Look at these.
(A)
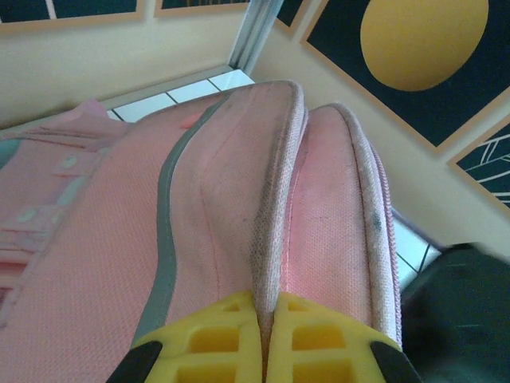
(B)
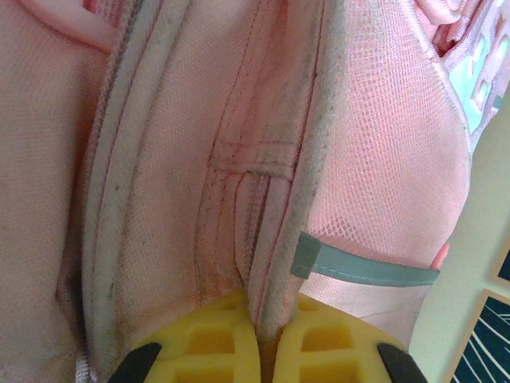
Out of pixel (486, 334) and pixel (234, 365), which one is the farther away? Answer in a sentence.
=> It would be pixel (486, 334).
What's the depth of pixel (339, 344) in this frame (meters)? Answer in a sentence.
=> Its depth is about 0.070 metres.
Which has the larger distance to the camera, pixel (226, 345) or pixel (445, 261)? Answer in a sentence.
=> The farther one is pixel (445, 261).
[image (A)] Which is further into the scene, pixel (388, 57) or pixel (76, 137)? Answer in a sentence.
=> My answer is pixel (388, 57).
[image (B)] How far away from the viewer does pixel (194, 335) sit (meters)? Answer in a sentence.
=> Its depth is about 0.071 metres.
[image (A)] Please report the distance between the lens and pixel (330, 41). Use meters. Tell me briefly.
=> Maybe 0.575 metres.
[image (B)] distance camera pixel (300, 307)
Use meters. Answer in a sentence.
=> That's 0.080 metres.
